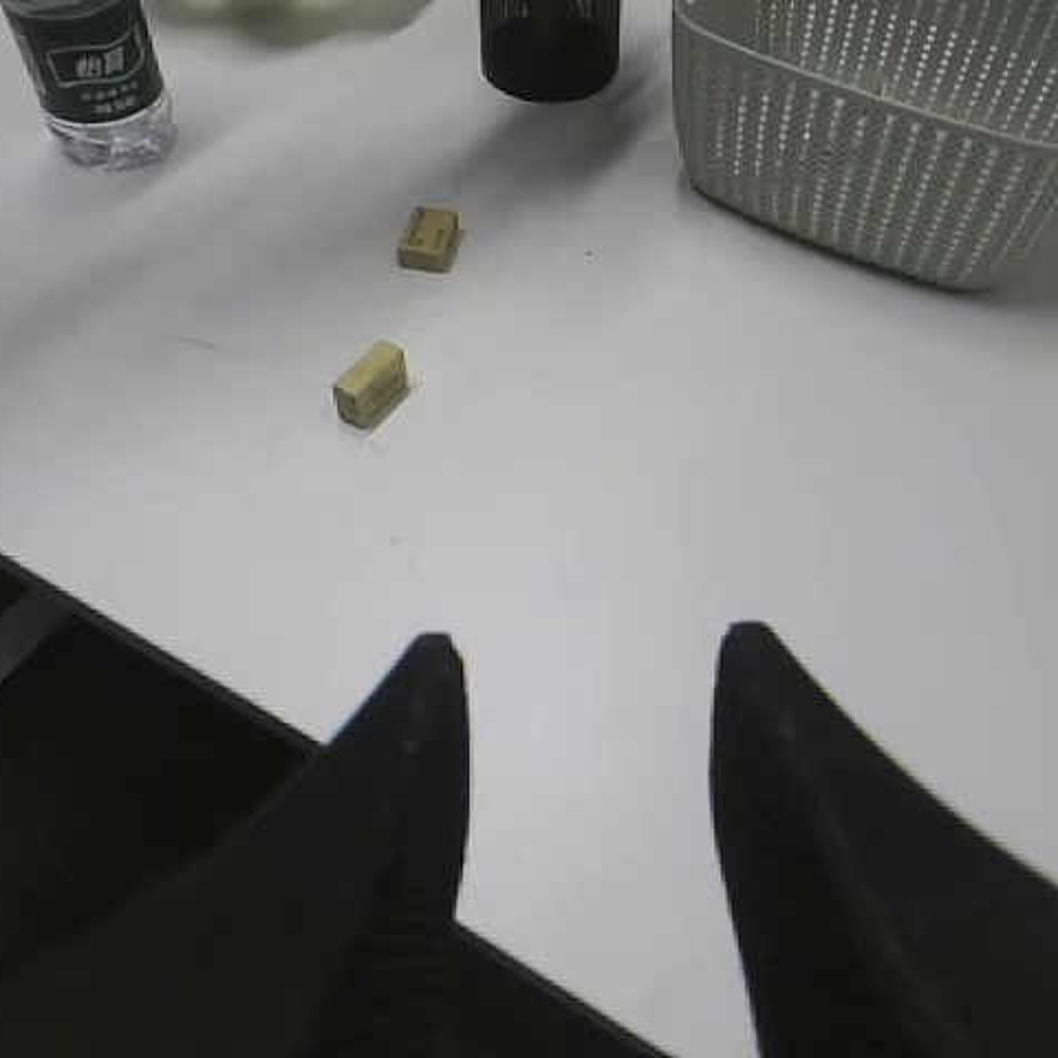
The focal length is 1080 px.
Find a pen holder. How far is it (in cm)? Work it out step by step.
Location: (552, 49)
Endpoints: (481, 51), (618, 51)
Apparent size = 618 - 481 = 137 px
Real size ≈ 7.4 cm
Distance from the camera = focal length * real size / apparent size = 1080 * 7.4 / 137 = 58.3 cm
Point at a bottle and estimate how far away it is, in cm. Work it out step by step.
Location: (91, 76)
Endpoints: (36, 92), (157, 57)
Apparent size = sqrt((157 - 36)^2 + (92 - 57)^2) = 126 px
Real size ≈ 5.8 cm
Distance from the camera = focal length * real size / apparent size = 1080 * 5.8 / 126 = 49.7 cm
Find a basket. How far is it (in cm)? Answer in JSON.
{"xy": [911, 133], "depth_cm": 44.8}
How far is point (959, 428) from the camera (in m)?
0.46
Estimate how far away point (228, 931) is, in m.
0.07
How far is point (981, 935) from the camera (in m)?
0.07
